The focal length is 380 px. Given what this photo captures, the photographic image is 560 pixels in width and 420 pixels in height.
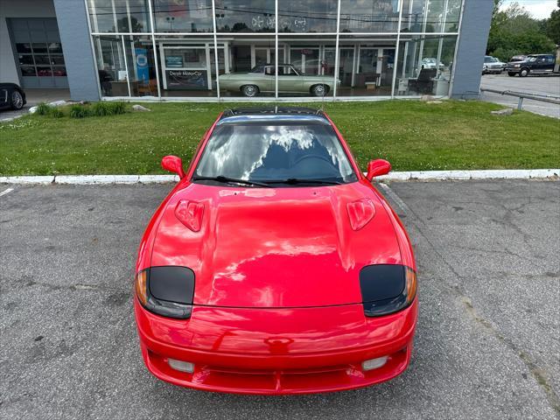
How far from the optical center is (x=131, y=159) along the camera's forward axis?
743cm

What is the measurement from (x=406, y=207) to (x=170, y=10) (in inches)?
534

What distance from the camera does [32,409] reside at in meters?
2.25

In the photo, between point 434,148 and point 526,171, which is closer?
point 526,171

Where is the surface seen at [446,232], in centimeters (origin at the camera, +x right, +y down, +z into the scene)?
(202, 27, 465)

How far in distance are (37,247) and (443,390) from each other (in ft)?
13.8

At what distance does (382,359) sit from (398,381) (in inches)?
19.0

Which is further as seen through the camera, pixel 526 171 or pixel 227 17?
pixel 227 17

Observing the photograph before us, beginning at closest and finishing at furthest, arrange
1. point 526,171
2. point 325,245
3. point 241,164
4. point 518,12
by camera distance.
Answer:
point 325,245
point 241,164
point 526,171
point 518,12

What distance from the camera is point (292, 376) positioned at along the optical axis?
6.74ft

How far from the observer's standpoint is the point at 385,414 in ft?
7.36

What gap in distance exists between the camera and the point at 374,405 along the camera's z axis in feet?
7.54

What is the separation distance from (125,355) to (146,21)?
50.4 ft

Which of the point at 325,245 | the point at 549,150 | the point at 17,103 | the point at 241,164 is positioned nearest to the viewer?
the point at 325,245

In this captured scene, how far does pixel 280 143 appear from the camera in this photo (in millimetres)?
3480

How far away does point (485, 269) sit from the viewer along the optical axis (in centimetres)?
384

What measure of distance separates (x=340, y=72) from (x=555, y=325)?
14691mm

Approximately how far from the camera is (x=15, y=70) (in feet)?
71.9

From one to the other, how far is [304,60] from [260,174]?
14024mm

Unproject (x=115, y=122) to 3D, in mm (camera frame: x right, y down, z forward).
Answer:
(-4807, -2563, 11164)

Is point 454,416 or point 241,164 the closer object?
point 454,416

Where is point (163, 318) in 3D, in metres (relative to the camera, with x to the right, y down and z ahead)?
(-0.64, 0.60, 2.11)

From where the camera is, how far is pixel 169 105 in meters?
14.9
